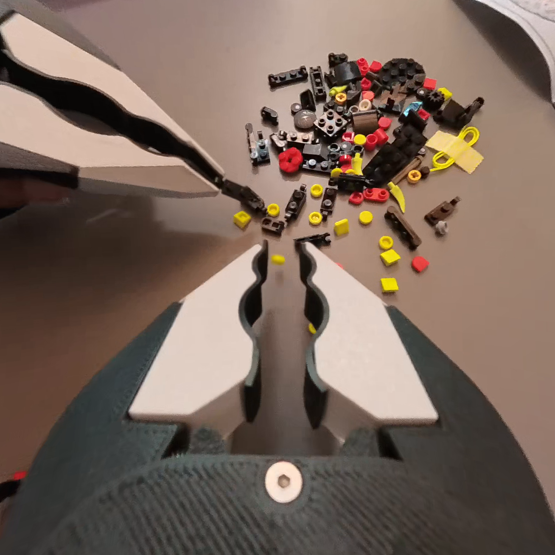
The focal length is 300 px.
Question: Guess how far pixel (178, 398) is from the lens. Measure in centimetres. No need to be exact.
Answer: 7cm.

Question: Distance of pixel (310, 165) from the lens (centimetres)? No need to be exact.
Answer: 20cm.

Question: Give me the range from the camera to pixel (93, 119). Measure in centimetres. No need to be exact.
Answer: 15cm.

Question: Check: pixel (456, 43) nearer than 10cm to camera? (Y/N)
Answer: N.

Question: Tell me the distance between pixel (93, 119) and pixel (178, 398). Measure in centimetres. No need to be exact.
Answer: 14cm.

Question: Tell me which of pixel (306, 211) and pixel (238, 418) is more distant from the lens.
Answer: Pixel (306, 211).

